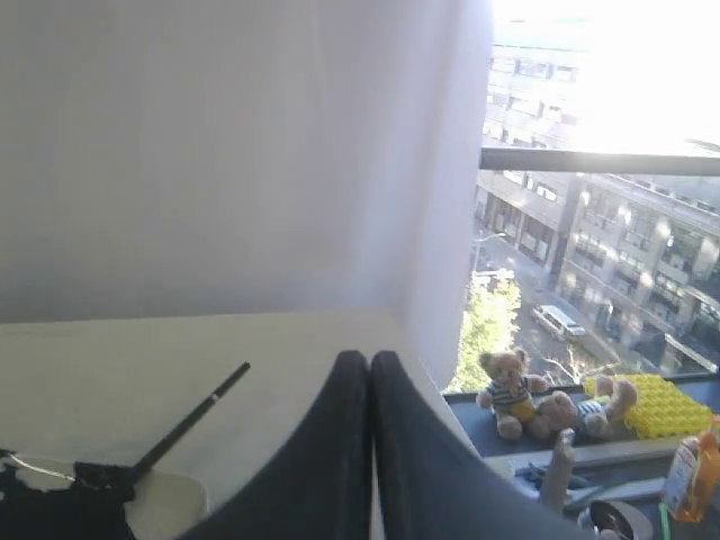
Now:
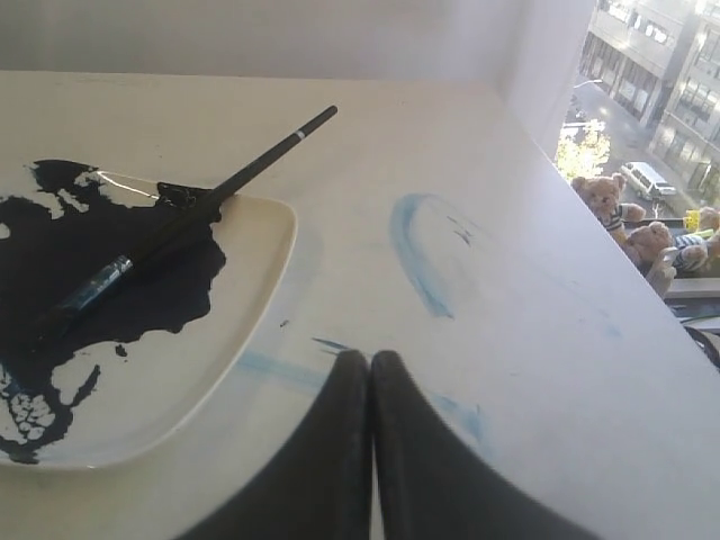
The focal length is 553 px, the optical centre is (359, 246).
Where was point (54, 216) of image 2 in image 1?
out of view
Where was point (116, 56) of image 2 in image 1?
[39, 299]
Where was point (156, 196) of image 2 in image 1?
[72, 477]
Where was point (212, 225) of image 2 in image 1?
[125, 505]
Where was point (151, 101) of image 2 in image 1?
[71, 354]
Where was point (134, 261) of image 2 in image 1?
out of view
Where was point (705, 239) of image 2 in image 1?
[603, 405]
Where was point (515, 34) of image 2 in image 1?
[405, 263]
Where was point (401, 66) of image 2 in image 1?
[309, 292]
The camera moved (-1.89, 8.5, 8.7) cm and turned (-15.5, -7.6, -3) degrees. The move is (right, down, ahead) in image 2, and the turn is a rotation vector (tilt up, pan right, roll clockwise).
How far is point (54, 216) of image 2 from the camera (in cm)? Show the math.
In image 1: out of view, so can't triangulate
Depth by eye ~ 41.5 cm
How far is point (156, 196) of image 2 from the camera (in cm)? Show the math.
In image 1: (72, 477)
Lens distortion: small
Corrected for the turn = (72, 477) rotated by (15.5, 7.6, 3) degrees = (168, 296)
Disparity in y = 296 - 196 = 100 px
Pixels from centre = 296 - 246 = 50 px
Depth = (focal length * move down - pixels from centre * move ahead) / disparity = (553 * 8.5 - 50 * 8.7) / 100 = (4700.5 - 435) / 100 = 4265.5 / 100 = 42.7 cm
